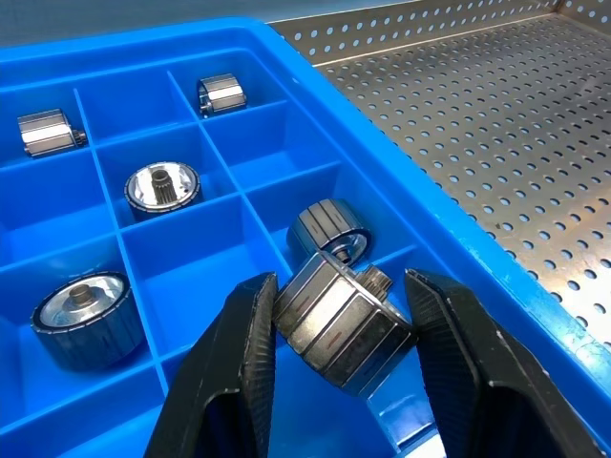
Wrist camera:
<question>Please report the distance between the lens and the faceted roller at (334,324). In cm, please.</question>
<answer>Around 9.0 cm.</answer>
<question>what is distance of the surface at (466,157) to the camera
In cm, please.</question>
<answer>Around 31.1 cm.</answer>
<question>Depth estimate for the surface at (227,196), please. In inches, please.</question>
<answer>Around 6.4 in.</answer>
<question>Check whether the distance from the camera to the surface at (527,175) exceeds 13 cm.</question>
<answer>Yep.</answer>
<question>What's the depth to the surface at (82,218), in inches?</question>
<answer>Around 7.3 in.</answer>
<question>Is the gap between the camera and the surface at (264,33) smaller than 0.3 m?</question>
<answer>Yep.</answer>
